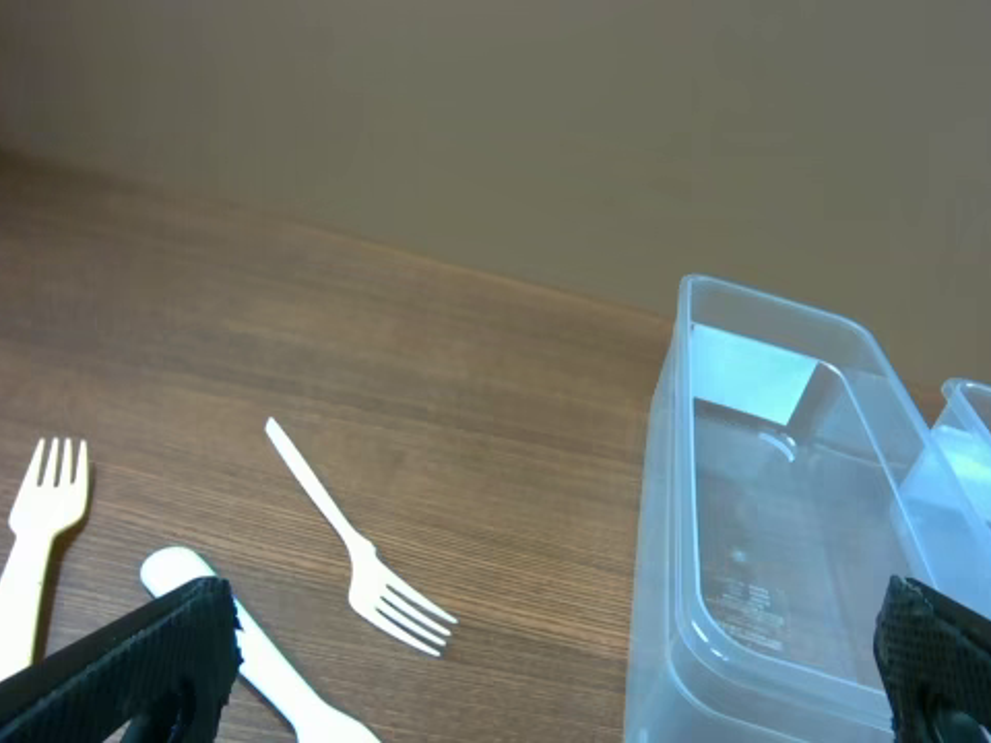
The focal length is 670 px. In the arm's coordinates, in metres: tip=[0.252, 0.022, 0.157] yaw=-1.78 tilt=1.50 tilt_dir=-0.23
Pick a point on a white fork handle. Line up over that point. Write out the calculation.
White fork handle: pixel (3, 651)
Spot straight below the gripper: below the picture
Error right in the picture ≈ -0.156 m
Error up in the picture ≈ 0.084 m
Picture right, in the arm's axes = (cos(yaw), sin(yaw)) = (cos(-1.78), sin(-1.78)) = (-0.208, -0.978)
Picture up, in the arm's axes = (-sin(yaw), cos(yaw)) = (0.978, -0.208)
Move = error right × picture right + error up × picture up = -0.156 × (-0.208, -0.978) + 0.084 × (0.978, -0.208) = (0.115, 0.135) m
New position = tip + move = (0.252, 0.022) + (0.115, 0.135) = (0.367, 0.157) m
Length of the move = √(0.115² + 0.135²) = 0.177 m
Lined up already (within 0.02 m)? 0.177 ≥ 0.02, so no
